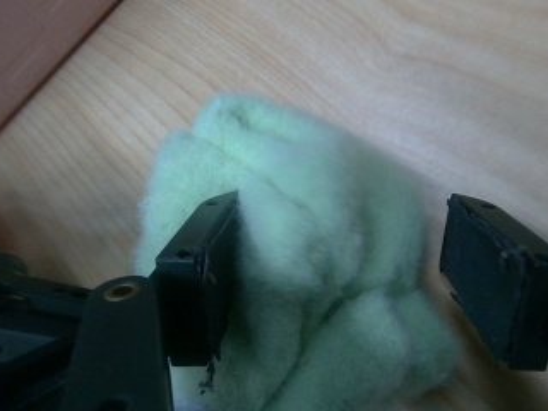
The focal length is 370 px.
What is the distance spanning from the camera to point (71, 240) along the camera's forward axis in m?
0.16

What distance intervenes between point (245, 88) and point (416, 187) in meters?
0.08

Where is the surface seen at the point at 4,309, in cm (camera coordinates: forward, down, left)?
(8.5, 2.2, 5.8)

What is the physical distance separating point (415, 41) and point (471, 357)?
107 mm

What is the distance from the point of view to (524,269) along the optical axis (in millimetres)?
62

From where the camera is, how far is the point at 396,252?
8.7cm

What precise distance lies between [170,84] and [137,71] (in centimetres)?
2.4

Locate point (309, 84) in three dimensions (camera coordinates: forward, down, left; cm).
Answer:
(14.3, -4.7, -1.4)

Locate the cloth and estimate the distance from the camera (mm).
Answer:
(305, 206), 85 mm

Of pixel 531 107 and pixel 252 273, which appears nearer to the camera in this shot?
pixel 252 273

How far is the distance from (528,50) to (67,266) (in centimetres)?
18.9

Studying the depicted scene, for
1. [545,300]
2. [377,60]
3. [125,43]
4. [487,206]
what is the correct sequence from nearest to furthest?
[545,300], [487,206], [377,60], [125,43]

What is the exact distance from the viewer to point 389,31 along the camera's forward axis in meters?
0.14

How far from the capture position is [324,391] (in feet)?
0.26

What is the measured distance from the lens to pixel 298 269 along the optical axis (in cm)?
8.1

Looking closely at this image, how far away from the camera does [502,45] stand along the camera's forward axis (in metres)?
0.12

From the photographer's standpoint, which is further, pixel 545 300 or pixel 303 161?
pixel 303 161

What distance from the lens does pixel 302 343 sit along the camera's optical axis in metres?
0.08
